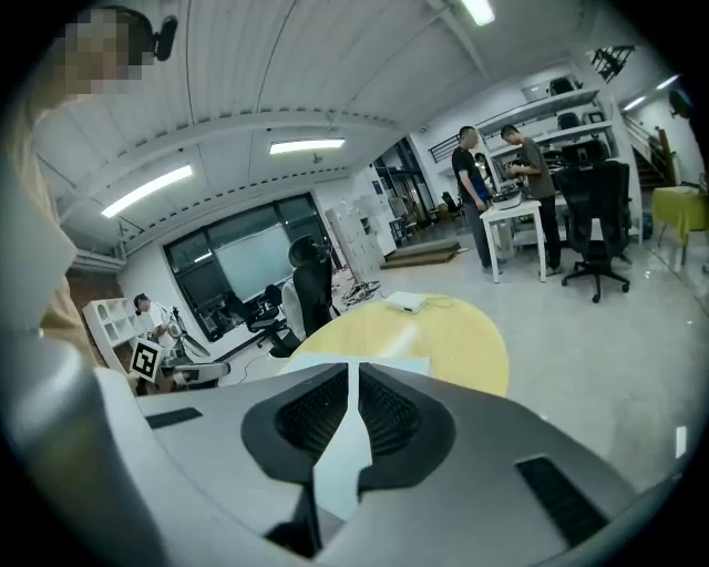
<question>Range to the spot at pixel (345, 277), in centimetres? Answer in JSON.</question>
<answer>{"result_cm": 433.3}</answer>
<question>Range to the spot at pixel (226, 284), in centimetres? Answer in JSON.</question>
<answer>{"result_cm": 334.9}</answer>
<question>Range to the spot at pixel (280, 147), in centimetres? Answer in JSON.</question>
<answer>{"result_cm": 187.5}</answer>
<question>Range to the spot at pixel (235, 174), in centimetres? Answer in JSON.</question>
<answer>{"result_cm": 245.4}</answer>
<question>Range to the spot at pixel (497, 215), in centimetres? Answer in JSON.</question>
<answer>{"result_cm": 126.5}</answer>
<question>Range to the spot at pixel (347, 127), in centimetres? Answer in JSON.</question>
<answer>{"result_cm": 248.3}</answer>
